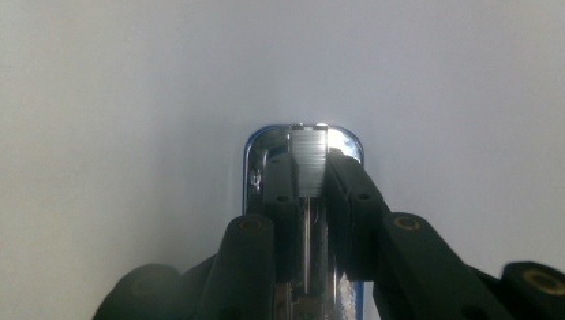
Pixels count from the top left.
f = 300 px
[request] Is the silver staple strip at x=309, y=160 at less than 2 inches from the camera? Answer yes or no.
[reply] no
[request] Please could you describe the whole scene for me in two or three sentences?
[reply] Black jointed gripper fingers reach in from the bottom of the view, over a shiny metallic object with rounded corners and a bluish edge. A ridged silver strip is visible between the fingertips. The surface around them is plain and pale, with nothing else on it.
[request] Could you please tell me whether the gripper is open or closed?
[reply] The gripper's fingers are nearly closed, with only a narrow gap between them.
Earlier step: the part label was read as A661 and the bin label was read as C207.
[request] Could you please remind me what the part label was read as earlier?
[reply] The part label was read as A661.
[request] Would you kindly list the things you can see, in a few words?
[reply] Black gripper, shiny metal object, ridged silver strip, pale surface.
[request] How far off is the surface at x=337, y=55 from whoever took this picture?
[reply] About 6.0 inches from the camera.
